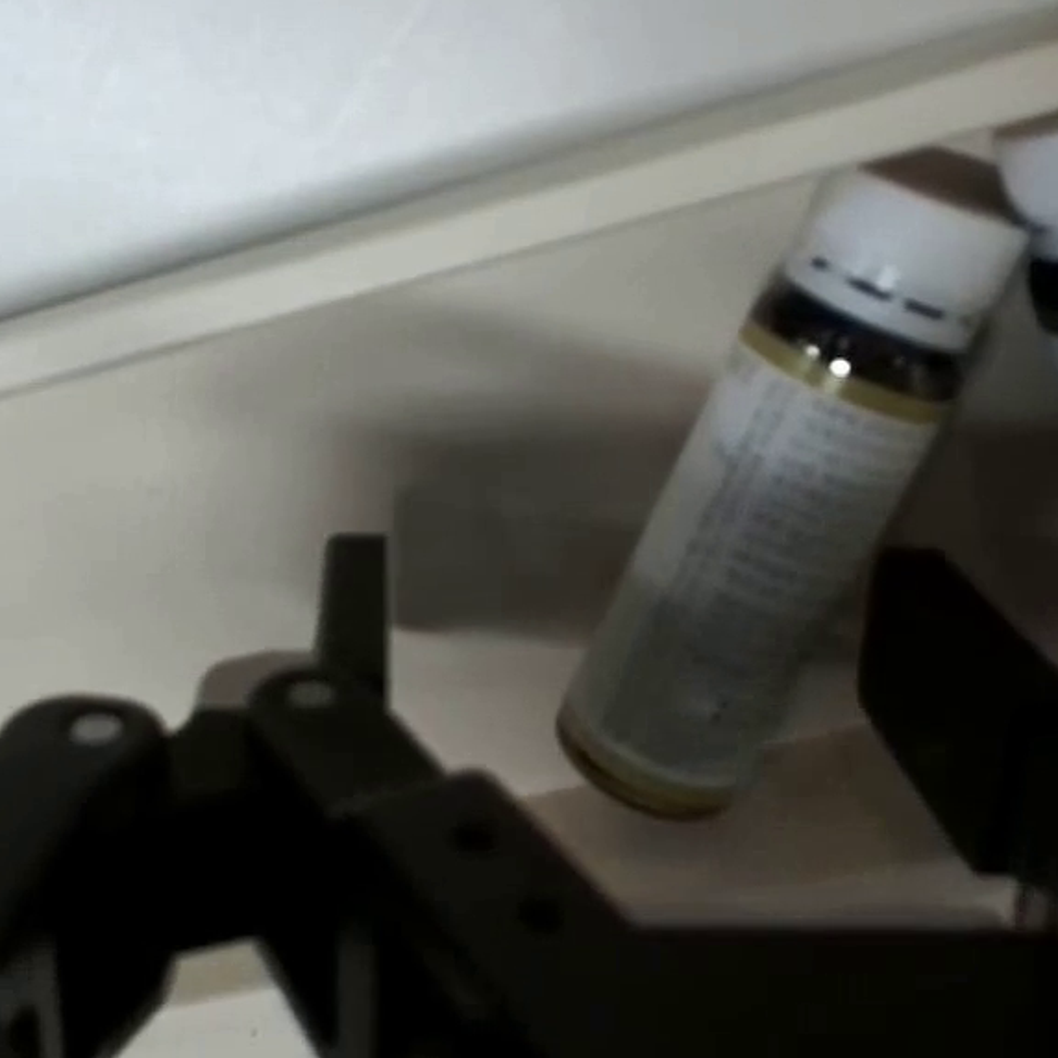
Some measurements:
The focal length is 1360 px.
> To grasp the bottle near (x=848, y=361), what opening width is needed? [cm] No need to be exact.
2
